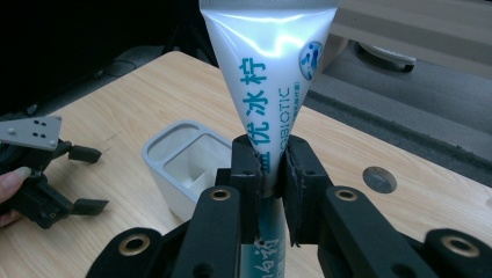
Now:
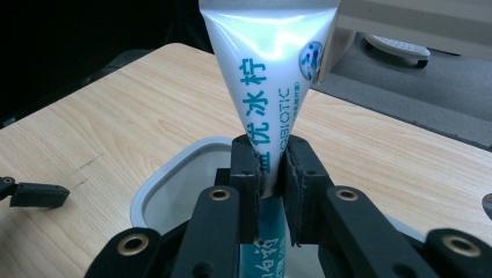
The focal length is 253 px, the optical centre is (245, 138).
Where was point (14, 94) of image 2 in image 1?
[37, 84]
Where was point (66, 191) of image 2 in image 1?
[99, 153]
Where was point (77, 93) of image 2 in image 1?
[101, 89]
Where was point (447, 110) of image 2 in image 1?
[424, 112]
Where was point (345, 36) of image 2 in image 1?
[337, 40]
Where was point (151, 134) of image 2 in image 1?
[154, 120]
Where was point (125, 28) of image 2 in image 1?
[135, 26]
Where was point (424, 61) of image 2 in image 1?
[410, 66]
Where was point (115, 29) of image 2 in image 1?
[126, 27]
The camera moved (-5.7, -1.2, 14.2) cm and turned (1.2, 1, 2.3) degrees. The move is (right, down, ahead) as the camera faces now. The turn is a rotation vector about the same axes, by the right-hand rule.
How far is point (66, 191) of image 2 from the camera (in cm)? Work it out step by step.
Same point in image 1: (99, 153)
Lens distortion: small
Corrected for the turn = (99, 153) rotated by (-1.2, -1, -2.3) degrees = (94, 165)
Parallax in x = 94 - 66 = 28 px
Pixels from centre = 94 - 245 = -151 px
Depth = (focal length * move right - pixels from centre * move ahead) / parallax = (253 * (-5.7) - (-151) * 14.2) / 28 = (-1442.1 - (-2144.2)) / 28 = 702.1 / 28 = 25.1 cm
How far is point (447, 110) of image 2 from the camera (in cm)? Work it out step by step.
Same point in image 1: (424, 112)
Lens distortion: small
Corrected for the turn = (424, 112) rotated by (-1.2, -1, -2.3) degrees = (416, 111)
Parallax in x = 416 - 447 = -31 px
Pixels from centre = 416 - 245 = 171 px
Depth = (focal length * move right - pixels from centre * move ahead) / parallax = (253 * (-5.7) - 171 * 14.2) / (-31) = (-1442.1 - 2428.2) / (-31) = -3870.3 / (-31) = 124.8 cm
